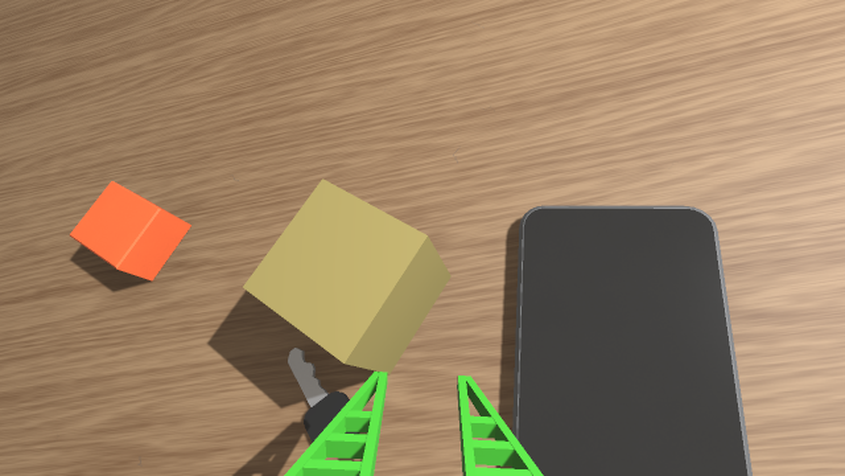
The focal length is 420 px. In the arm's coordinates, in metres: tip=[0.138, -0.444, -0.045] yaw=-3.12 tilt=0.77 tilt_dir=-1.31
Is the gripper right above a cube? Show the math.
Cube: pixel (351, 278)
Spot straight below the gripper: (450, 386)
Offset right in the picture ≈ -0.026 m
Offset up in the picture ≈ 0.032 m
Picture right, in the arm's axes = (cos(yaw), sin(yaw)) = (cos(-3.12), sin(-3.12)) = (-1.000, -0.022)
Picture up, in the arm's axes = (-sin(yaw), cos(yaw)) = (0.022, -1.000)
Move = offset right * picture right + offset up * picture up = -0.026 * (-1.000, -0.022) + 0.032 * (0.022, -1.000) = (0.027, -0.031) m
Target = tip + move = (0.138, -0.444) + (0.027, -0.031) = (0.165, -0.475) m
Distance to move = sqrt(0.027^2 + (-0.031)^2) = 0.041 m
Lined up (within 0.02 m)? 0.041 >= 0.02, so no
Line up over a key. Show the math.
Key: pixel (316, 396)
Spot straight below the gripper: (450, 386)
Offset right in the picture ≈ -0.055 m
Offset up in the picture ≈ -0.006 m
Picture right, in the arm's axes = (cos(yaw), sin(yaw)) = (cos(-3.12), sin(-3.12)) = (-1.000, -0.022)
Picture up, in the arm's axes = (-sin(yaw), cos(yaw)) = (0.022, -1.000)
Move = offset right * picture right + offset up * picture up = -0.055 * (-1.000, -0.022) + (-0.006) * (0.022, -1.000) = (0.055, 0.007) m
Target = tip + move = (0.138, -0.444) + (0.055, 0.007) = (0.193, -0.437) m
Distance to move = sqrt(0.055^2 + 0.007^2) = 0.055 m
Lined up before moving (within 0.02 m)? 0.055 >= 0.02, so no
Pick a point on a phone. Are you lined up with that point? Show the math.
Phone: pixel (626, 344)
Spot straight below the gripper: (450, 386)
Offset right in the picture ≈ 0.063 m
Offset up in the picture ≈ 0.017 m
Picture right, in the arm's axes = (cos(yaw), sin(yaw)) = (cos(-3.12), sin(-3.12)) = (-1.000, -0.022)
Picture up, in the arm's axes = (-sin(yaw), cos(yaw)) = (0.022, -1.000)
Move = offset right * picture right + offset up * picture up = 0.063 * (-1.000, -0.022) + 0.017 * (0.022, -1.000) = (-0.063, -0.018) m
Target = tip + move = (0.138, -0.444) + (-0.063, -0.018) = (0.075, -0.462) m
Distance to move = sqrt((-0.063)^2 + (-0.018)^2) = 0.066 m
Lined up (within 0.02 m)? 0.066 >= 0.02, so no
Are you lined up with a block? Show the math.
Block: pixel (130, 232)
Spot straight below the gripper: (450, 386)
Offset right in the picture ≈ -0.154 m
Offset up in the picture ≈ 0.063 m
Picture right, in the arm's axes = (cos(yaw), sin(yaw)) = (cos(-3.12), sin(-3.12)) = (-1.000, -0.022)
Picture up, in the arm's axes = (-sin(yaw), cos(yaw)) = (0.022, -1.000)
Move = offset right * picture right + offset up * picture up = -0.154 * (-1.000, -0.022) + 0.063 * (0.022, -1.000) = (0.155, -0.060) m
Target = tip + move = (0.138, -0.444) + (0.155, -0.060) = (0.293, -0.504) m
Distance to move = sqrt(0.155^2 + (-0.060)^2) = 0.166 m
Lined up (within 0.02 m)? 0.166 >= 0.02, so no
